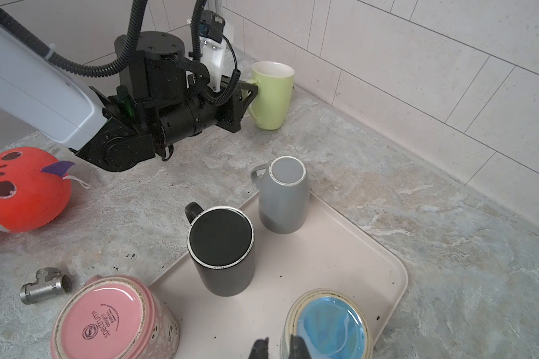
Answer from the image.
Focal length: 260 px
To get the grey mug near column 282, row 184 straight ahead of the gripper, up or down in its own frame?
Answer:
Down
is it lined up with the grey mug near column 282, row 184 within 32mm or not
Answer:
No
